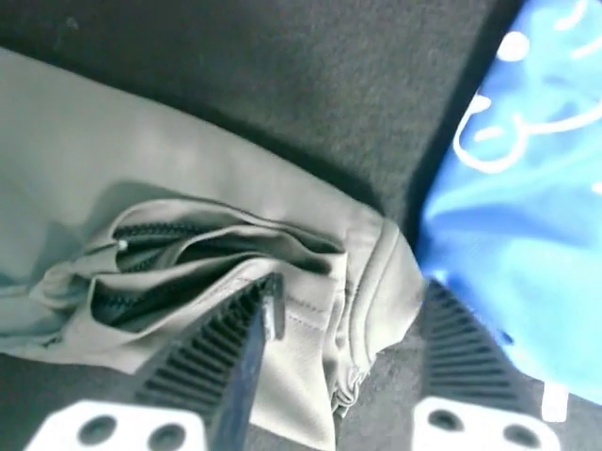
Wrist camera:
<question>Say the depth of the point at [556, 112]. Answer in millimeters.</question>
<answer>Somewhere near 174 millimeters.</answer>
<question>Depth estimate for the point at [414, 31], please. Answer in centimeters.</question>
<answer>Close to 17.8 centimeters.</answer>
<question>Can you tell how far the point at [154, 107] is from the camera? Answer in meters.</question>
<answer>About 0.162 meters from the camera.</answer>
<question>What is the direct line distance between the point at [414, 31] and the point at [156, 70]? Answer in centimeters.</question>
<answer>10.9 centimeters or so.</answer>
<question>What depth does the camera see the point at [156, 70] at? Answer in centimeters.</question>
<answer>I'd estimate 18.1 centimeters.</answer>
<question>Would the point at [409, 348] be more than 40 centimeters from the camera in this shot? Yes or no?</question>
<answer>No.</answer>
